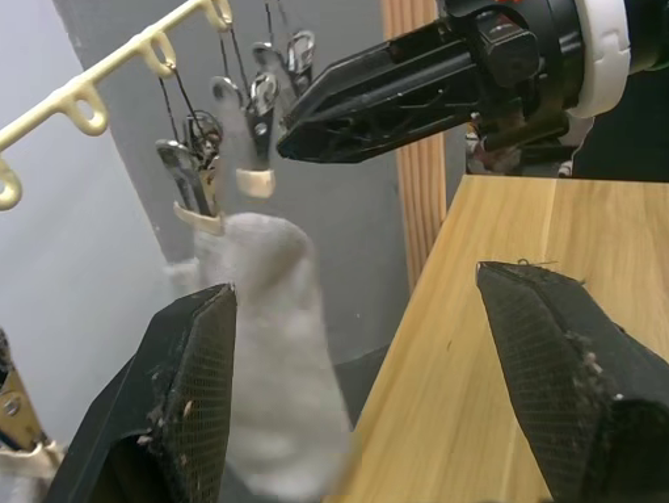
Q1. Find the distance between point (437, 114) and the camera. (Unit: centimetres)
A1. Maybe 17.2 centimetres.

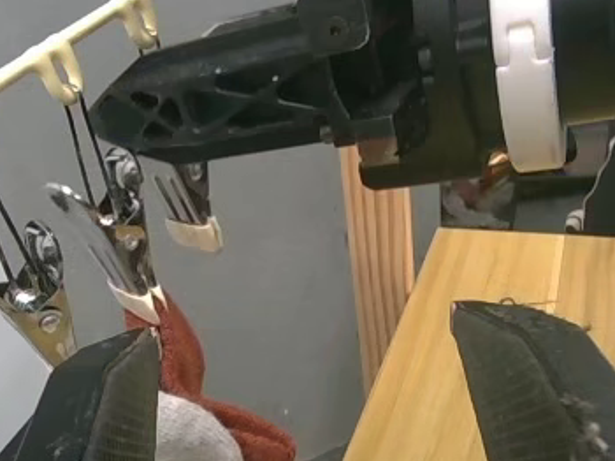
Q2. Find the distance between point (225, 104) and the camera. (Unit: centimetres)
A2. Maybe 16.4 centimetres.

